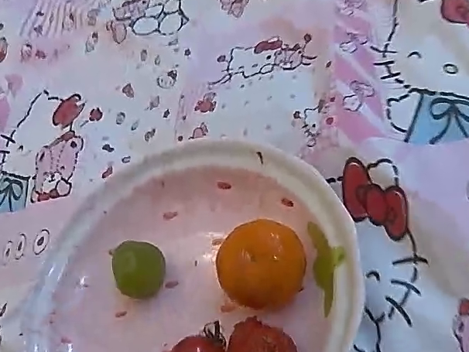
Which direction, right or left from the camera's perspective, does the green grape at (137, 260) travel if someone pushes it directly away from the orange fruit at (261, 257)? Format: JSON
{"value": "left"}
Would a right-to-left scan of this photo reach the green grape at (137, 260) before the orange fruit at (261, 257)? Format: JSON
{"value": "no"}
